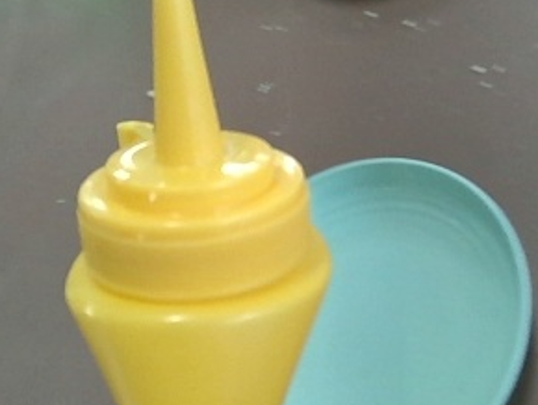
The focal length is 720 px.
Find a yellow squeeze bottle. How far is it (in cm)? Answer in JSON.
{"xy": [201, 272], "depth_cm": 10.4}
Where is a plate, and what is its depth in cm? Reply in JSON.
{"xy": [414, 353], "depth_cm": 36.8}
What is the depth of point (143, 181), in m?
0.106
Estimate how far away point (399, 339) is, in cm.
37.7
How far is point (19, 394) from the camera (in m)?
0.527
